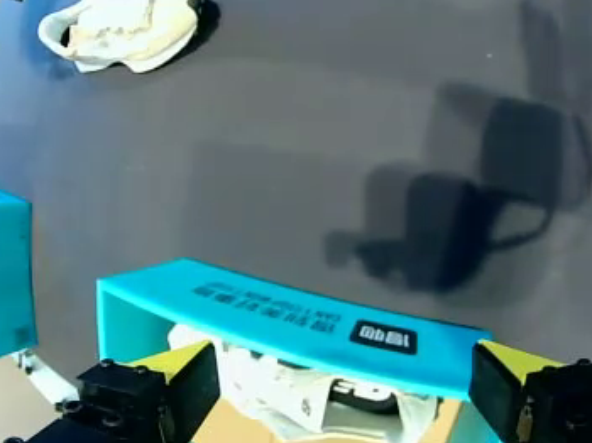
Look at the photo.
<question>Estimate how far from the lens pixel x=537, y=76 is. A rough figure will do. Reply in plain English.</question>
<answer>Its depth is about 11 inches.</answer>
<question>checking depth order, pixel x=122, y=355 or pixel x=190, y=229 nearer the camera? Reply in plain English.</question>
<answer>Pixel x=122, y=355 is closer.</answer>
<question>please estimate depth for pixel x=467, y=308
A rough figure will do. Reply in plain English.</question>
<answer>It's about 13 inches away.</answer>
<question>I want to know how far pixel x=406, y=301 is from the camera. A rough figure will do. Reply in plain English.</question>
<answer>Approximately 14 inches.</answer>
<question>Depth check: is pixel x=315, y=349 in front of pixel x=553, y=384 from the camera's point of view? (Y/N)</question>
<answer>N</answer>
